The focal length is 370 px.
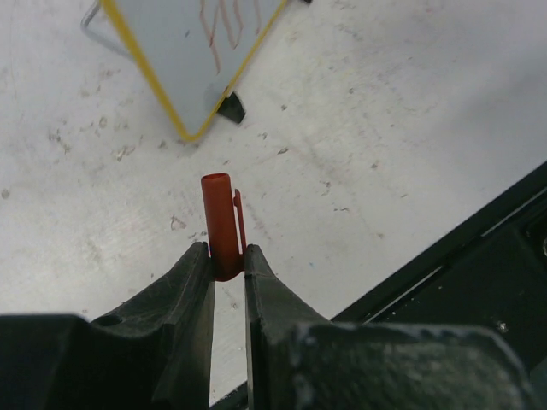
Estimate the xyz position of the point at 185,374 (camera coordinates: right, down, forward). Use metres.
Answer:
(-0.019, 0.036, 0.076)

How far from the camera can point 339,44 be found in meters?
0.397

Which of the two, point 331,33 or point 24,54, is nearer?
point 24,54

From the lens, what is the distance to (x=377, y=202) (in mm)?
376

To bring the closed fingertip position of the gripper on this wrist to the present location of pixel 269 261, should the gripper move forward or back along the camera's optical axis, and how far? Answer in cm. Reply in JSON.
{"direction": "forward", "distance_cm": 18.7}

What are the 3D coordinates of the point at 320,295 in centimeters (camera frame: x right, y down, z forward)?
(4.3, 8.3, 34.3)

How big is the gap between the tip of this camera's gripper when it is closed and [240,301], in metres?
0.186

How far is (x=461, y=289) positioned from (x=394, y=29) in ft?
0.934

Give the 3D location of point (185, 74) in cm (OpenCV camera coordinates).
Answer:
(-6.4, -9.5, 26.5)

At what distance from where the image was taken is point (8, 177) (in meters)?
0.287

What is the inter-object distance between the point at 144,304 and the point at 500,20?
54.2 centimetres

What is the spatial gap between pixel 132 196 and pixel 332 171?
190 mm

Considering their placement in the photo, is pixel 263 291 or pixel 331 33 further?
pixel 331 33

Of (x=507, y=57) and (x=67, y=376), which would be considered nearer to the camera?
(x=67, y=376)

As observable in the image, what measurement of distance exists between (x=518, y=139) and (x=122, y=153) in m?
0.426

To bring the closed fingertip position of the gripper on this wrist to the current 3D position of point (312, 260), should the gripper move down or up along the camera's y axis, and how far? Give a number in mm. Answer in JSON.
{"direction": "down", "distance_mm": 33}

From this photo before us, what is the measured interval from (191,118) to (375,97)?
8.06 inches

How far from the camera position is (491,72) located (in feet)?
1.462

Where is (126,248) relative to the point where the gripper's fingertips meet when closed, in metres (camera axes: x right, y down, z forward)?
(-0.106, 0.018, 0.155)

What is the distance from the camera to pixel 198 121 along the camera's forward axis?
0.309m

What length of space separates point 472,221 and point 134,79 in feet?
1.203

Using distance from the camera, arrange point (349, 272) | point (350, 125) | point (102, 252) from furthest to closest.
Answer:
point (350, 125) > point (349, 272) > point (102, 252)

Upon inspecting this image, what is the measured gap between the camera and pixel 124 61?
1.086 ft

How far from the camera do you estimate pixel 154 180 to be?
32.0cm

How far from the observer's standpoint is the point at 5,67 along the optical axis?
301 millimetres

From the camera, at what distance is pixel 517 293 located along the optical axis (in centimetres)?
39.7

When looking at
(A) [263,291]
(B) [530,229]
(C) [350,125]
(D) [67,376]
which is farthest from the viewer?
(B) [530,229]
